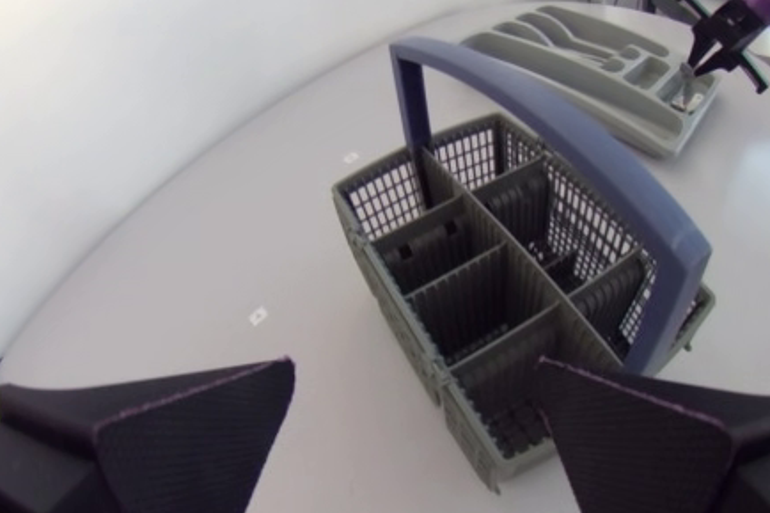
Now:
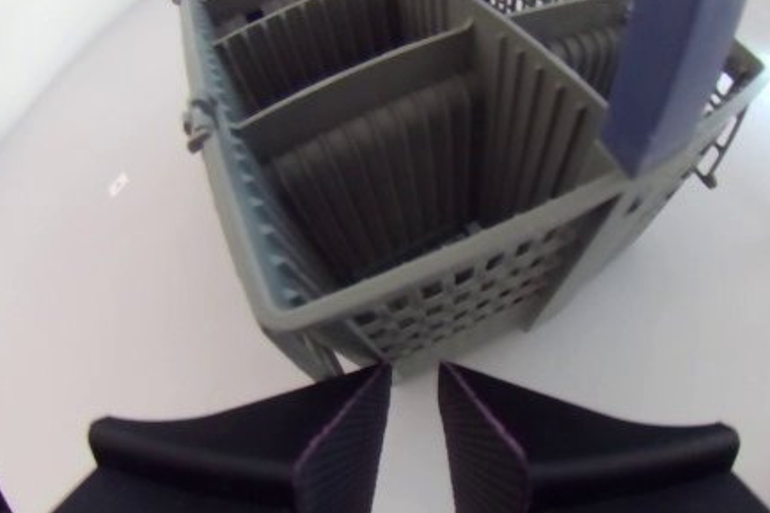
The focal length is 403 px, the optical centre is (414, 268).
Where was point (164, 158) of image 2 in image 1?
[298, 298]
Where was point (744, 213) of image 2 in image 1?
[719, 355]
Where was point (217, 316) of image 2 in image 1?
[358, 428]
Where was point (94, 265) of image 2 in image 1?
hidden
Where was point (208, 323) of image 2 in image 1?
[351, 432]
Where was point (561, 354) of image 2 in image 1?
hidden
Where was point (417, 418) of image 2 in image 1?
[490, 494]
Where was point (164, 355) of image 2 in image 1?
[314, 451]
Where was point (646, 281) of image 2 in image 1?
hidden
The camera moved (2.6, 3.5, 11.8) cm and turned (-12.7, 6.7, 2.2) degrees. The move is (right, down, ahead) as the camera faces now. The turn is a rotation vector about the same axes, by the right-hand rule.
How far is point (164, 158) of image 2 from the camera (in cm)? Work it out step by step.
Same point in image 1: (298, 298)
Lens distortion: too large to triangulate
Depth: about 23.9 cm
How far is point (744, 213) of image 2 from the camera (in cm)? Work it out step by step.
Same point in image 1: (719, 355)
Lens distortion: too large to triangulate
Depth: about 18.1 cm
